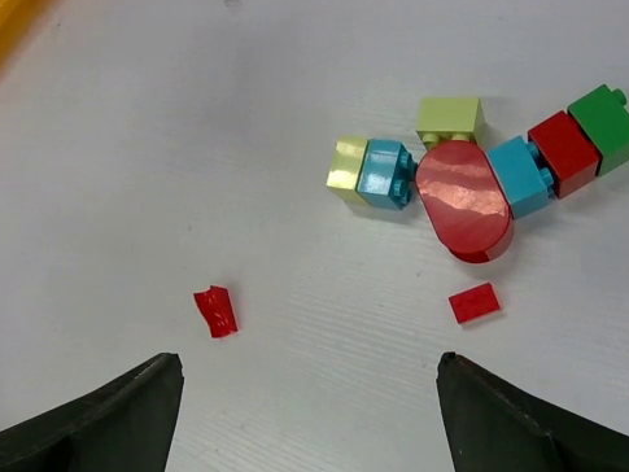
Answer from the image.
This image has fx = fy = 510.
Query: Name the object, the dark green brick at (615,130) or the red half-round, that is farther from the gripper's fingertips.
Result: the dark green brick
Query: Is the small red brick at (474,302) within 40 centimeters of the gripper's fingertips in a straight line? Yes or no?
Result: yes
